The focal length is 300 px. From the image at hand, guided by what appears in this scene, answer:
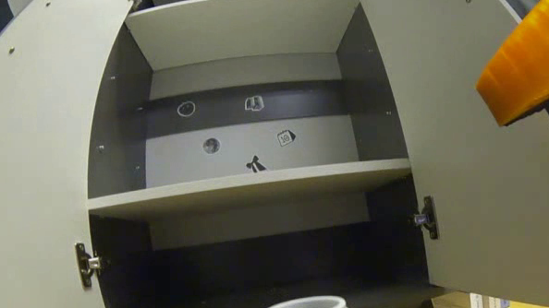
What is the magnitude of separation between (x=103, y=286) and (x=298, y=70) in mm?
690

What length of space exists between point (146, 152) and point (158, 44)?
0.31 meters

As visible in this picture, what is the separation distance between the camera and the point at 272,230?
1.983 ft

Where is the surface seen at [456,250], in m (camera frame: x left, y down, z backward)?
(-0.208, 0.119, -0.276)

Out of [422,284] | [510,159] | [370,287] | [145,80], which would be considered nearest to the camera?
[510,159]

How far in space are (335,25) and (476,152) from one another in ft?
1.83

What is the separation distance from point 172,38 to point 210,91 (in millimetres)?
193

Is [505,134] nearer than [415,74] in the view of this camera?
Yes

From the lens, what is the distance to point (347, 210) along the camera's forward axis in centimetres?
61.5

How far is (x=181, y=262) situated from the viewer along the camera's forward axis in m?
0.58

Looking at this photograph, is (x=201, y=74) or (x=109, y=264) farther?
(x=201, y=74)

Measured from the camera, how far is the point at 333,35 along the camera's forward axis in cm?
71.2

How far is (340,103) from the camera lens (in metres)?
0.72

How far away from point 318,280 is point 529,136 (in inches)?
19.64

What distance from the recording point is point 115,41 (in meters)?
0.50

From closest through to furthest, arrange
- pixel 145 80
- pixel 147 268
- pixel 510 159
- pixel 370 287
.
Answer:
pixel 510 159 < pixel 370 287 < pixel 147 268 < pixel 145 80

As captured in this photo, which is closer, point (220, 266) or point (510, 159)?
point (510, 159)

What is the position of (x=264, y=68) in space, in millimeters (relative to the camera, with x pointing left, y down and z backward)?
(33, -259, -762)

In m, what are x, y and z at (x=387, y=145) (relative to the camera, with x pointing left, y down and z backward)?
(-0.202, -0.024, -0.508)

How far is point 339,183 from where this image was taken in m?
0.45

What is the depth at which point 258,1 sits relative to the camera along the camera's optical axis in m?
0.57

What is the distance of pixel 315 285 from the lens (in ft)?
1.64

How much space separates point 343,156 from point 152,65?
585 mm
